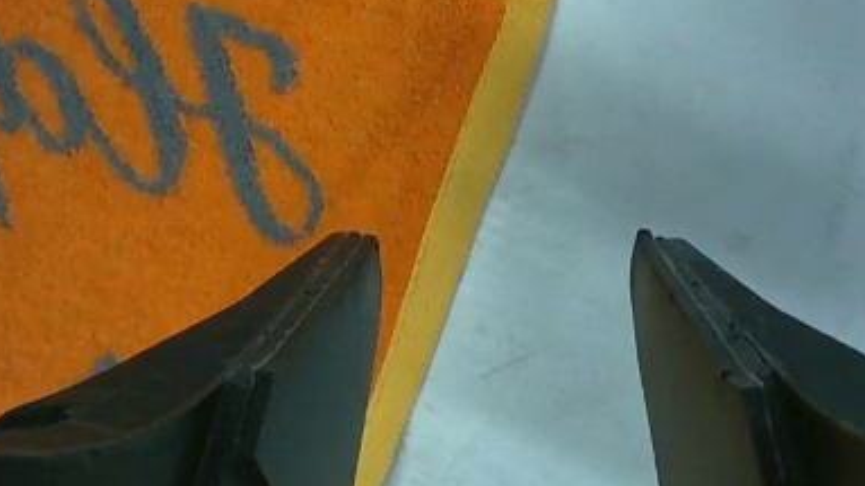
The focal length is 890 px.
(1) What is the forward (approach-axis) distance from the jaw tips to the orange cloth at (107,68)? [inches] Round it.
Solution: 2 inches
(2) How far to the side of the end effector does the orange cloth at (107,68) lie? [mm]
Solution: left by 88 millimeters
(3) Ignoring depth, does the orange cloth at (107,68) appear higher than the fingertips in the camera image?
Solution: yes
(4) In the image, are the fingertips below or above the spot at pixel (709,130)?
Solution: below
